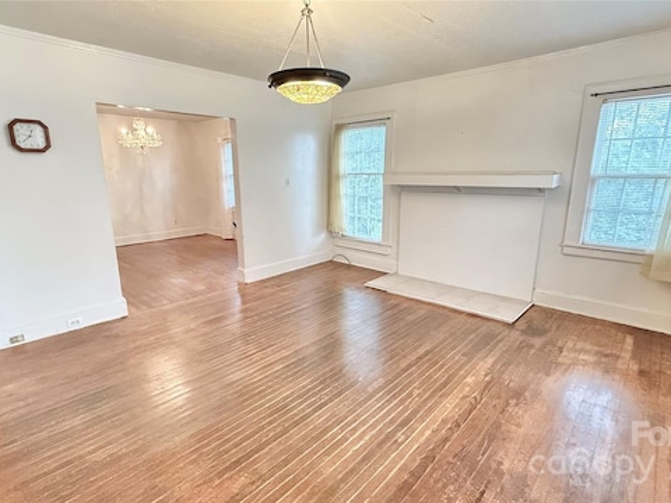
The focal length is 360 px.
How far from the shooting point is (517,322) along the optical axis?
3.61 m

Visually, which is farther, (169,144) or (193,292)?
(169,144)

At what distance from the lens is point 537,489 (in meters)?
1.73

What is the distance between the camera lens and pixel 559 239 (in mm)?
3858

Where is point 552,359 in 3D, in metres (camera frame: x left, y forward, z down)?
(-1.75, 2.91, 0.88)

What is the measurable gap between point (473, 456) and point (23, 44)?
4472mm

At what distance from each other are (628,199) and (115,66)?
16.7 feet

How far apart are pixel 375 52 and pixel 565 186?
239 cm

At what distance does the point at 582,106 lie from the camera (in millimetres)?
3542

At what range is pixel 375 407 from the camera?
2.32 meters

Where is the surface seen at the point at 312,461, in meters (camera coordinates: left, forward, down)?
(0.13, 1.88, 1.11)

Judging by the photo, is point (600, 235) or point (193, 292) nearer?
point (600, 235)

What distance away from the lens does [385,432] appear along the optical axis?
210 cm

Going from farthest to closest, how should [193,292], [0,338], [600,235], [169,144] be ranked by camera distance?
[169,144] > [193,292] > [600,235] > [0,338]

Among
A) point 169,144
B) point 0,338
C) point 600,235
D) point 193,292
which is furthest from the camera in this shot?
point 169,144

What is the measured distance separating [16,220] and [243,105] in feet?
8.86

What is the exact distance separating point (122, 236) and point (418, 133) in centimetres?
645

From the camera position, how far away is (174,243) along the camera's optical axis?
25.2ft

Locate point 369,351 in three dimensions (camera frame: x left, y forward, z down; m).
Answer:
(-0.29, 3.03, 0.85)

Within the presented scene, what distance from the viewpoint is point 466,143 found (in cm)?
436

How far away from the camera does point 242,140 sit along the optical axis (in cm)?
457

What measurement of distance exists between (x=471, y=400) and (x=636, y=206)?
8.48 ft

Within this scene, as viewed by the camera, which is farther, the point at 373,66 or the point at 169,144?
the point at 169,144
